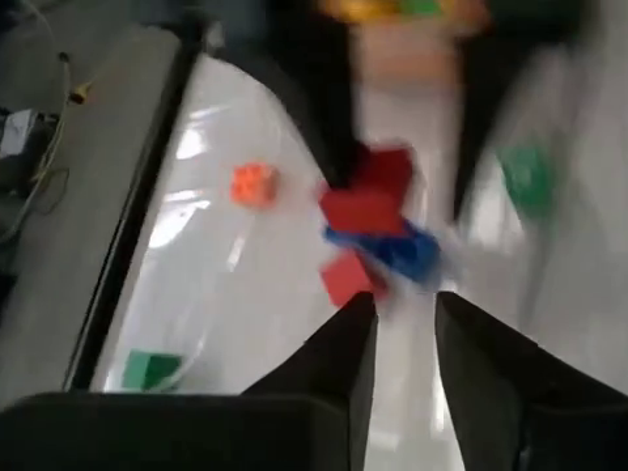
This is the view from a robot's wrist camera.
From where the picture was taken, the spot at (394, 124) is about 33 centimeters away.
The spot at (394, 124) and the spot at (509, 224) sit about 13 centimeters from each other.
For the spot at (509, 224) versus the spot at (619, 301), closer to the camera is the spot at (619, 301).
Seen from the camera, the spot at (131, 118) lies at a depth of 246 centimeters.
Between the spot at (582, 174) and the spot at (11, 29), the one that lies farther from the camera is the spot at (11, 29).
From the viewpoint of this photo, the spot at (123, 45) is 285 centimeters away.
